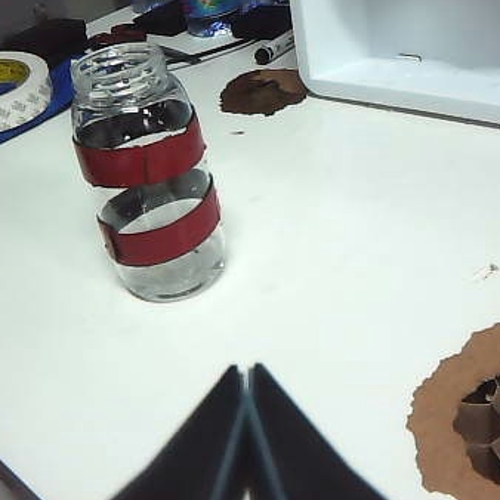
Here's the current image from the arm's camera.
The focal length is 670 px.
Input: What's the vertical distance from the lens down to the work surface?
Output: 22.8 cm
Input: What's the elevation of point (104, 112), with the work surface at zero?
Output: 11.2 cm
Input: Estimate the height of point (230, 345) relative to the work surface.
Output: 0.0 cm
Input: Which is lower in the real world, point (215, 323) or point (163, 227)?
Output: Point (215, 323)
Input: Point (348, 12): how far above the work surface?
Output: 6.2 cm
